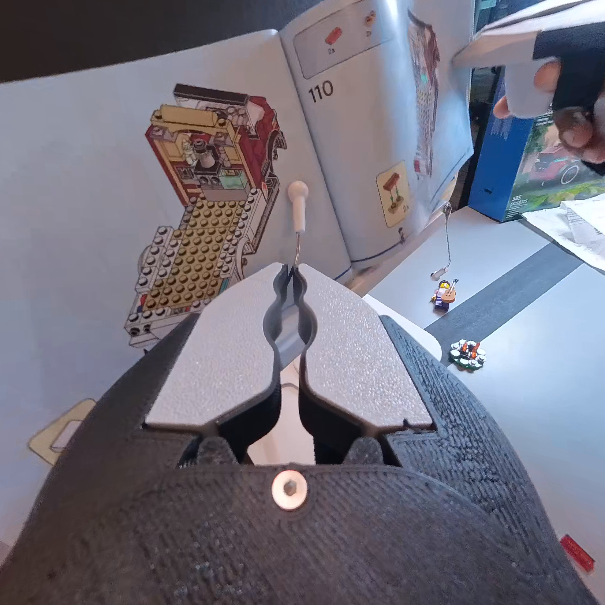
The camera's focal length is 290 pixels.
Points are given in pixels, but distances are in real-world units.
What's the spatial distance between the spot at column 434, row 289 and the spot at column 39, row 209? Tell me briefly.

Straight line: 397 mm.

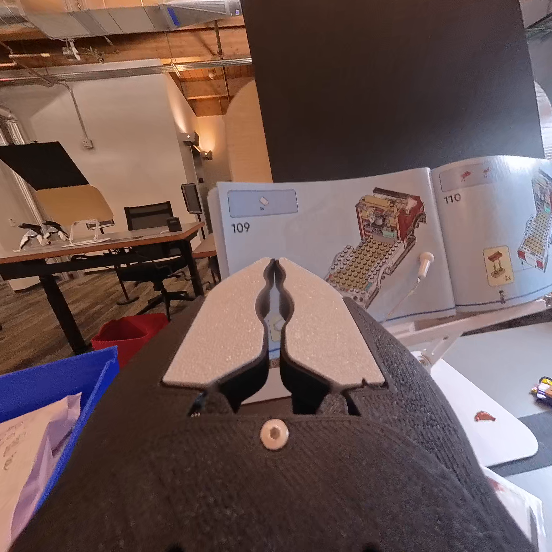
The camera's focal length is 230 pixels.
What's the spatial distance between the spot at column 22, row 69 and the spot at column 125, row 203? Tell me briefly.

Straight line: 1815 mm.

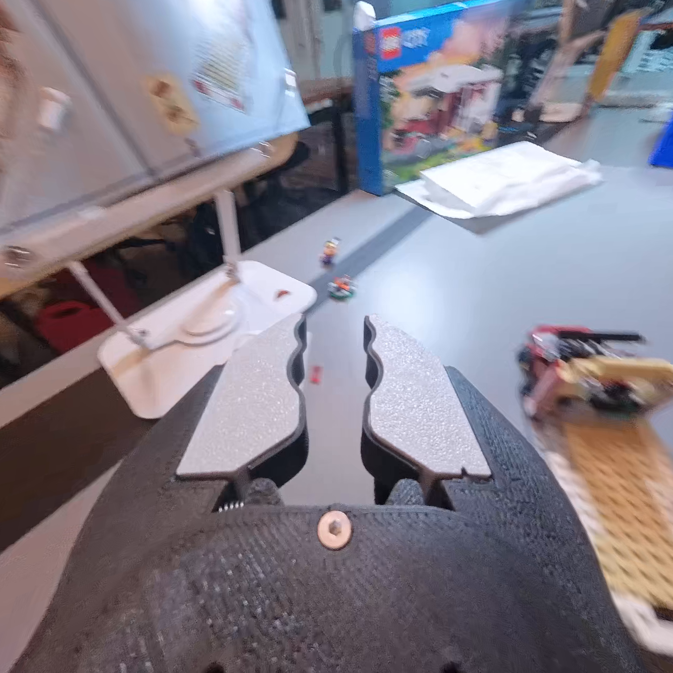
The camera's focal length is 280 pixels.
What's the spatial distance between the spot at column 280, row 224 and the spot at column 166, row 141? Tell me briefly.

Straight line: 2059 mm.

